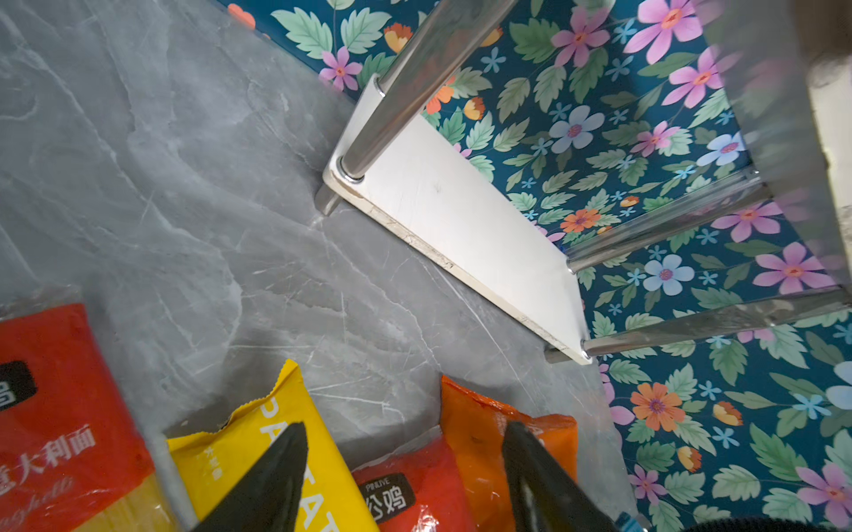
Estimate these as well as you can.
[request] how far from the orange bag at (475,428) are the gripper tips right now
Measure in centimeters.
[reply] 25.4
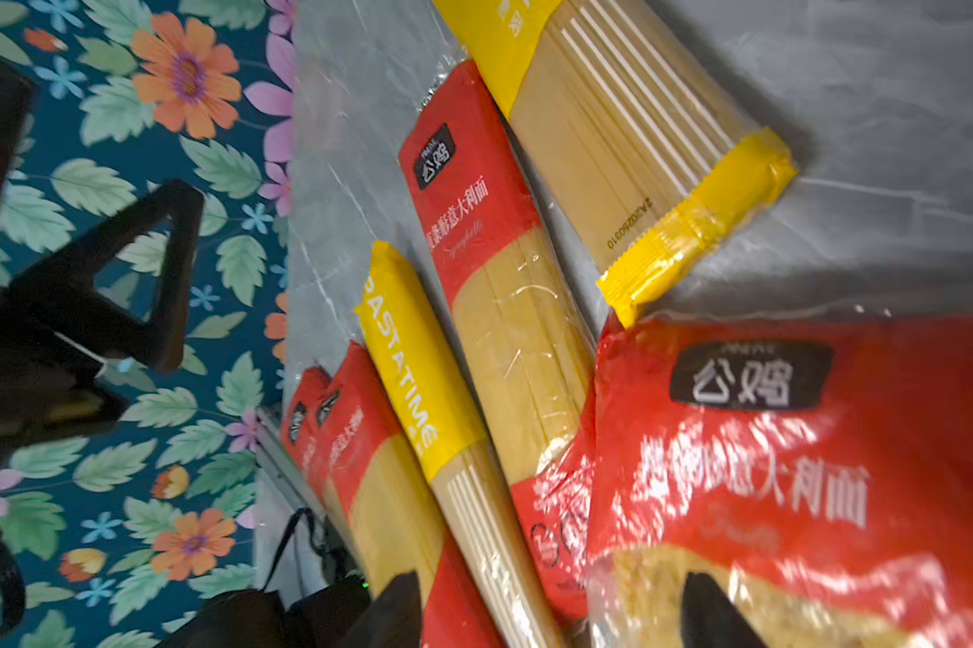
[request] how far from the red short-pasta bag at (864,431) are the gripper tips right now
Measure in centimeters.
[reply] 9.4
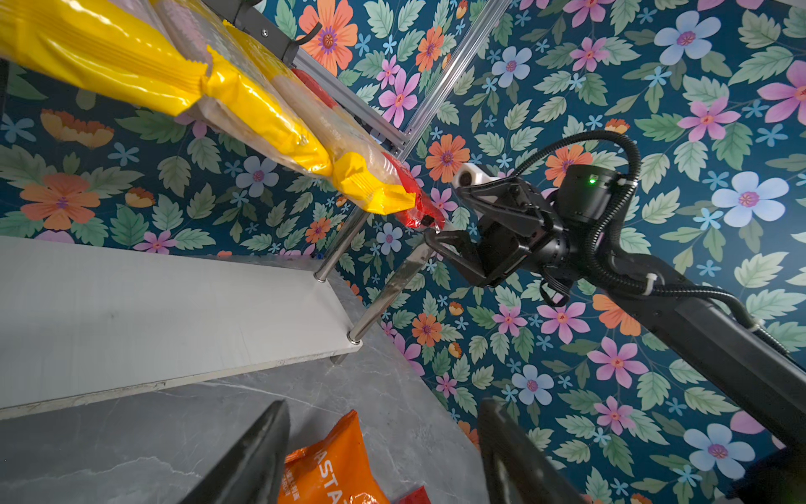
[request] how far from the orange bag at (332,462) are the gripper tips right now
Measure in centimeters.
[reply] 33.3
